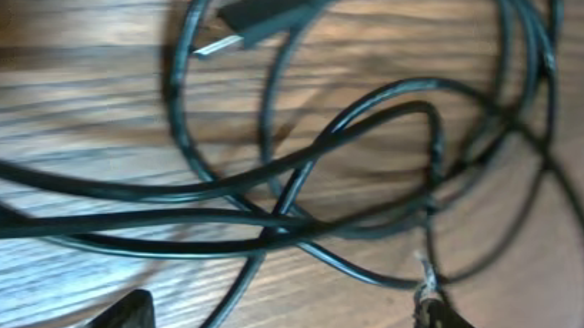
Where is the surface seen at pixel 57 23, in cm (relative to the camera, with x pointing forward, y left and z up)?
(11.9, 6.1, 3.7)

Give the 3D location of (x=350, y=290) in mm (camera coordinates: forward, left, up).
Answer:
(222, -28, -60)

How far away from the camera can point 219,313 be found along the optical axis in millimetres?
187

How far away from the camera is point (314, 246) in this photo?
0.196 m

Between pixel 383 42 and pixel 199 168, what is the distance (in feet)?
0.270

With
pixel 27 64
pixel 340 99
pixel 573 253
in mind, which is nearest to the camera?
pixel 27 64

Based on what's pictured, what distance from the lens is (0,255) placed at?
13.6 cm

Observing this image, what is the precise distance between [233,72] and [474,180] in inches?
5.76

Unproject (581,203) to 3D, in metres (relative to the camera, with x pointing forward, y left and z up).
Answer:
(0.305, -0.191, -0.026)

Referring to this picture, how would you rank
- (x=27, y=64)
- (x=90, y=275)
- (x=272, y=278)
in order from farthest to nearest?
(x=272, y=278) > (x=90, y=275) > (x=27, y=64)

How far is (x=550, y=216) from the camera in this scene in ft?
0.954

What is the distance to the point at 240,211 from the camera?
6.57 inches

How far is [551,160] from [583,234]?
3.87 inches

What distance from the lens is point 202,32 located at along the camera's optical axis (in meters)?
0.138

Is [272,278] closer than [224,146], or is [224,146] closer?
[224,146]

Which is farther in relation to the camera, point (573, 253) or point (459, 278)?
point (573, 253)

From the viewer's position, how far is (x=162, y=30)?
0.435 feet

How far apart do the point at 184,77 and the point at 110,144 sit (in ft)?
0.098

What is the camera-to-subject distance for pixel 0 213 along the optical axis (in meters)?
0.131

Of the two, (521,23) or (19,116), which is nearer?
(19,116)

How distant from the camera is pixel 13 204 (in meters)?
0.132

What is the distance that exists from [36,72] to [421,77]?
0.456 feet

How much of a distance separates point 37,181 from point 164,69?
49 millimetres
